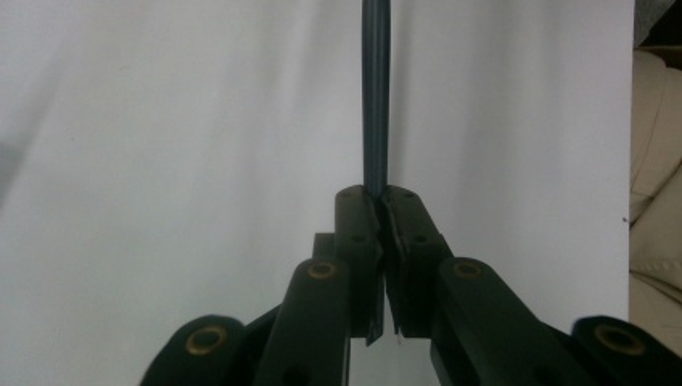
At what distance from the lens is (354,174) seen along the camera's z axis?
0.169 metres

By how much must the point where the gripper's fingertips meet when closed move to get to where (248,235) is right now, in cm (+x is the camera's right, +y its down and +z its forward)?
(-5.2, 1.2, 4.5)

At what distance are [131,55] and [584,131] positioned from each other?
0.240 metres

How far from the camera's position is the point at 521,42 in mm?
195

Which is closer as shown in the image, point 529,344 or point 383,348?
point 529,344

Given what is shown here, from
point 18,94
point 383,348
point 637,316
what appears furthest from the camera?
point 637,316

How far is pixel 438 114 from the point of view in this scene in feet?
0.590

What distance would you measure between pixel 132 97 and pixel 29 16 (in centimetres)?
7.4

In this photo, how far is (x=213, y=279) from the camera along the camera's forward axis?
0.500 feet

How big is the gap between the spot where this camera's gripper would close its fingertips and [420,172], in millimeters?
67

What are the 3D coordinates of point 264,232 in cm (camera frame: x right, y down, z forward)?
(-3.5, 1.8, 15.9)

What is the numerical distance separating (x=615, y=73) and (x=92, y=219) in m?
0.278

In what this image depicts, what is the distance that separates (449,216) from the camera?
0.543 ft

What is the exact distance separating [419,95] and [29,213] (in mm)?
192

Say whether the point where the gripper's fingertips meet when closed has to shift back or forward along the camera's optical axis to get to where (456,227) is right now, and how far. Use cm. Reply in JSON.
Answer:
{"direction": "forward", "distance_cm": 5.1}

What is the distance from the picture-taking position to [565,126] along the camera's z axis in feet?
0.596

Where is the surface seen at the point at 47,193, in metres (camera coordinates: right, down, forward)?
(-0.135, 0.000, 0.158)

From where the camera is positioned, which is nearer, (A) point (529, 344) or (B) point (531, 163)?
(A) point (529, 344)

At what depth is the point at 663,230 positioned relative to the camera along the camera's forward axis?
0.862 feet

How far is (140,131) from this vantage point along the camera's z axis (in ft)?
0.553

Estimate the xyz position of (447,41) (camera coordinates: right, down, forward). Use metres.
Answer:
(0.059, -0.084, 0.192)

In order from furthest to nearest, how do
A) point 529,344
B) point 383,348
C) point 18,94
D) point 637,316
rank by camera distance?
point 637,316 > point 18,94 > point 383,348 > point 529,344

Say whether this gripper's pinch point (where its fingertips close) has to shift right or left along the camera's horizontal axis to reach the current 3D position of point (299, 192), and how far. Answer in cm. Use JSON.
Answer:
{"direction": "left", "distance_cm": 2.9}

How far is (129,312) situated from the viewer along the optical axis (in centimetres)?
14.7

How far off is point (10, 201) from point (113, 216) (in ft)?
0.152

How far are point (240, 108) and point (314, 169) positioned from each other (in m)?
0.049
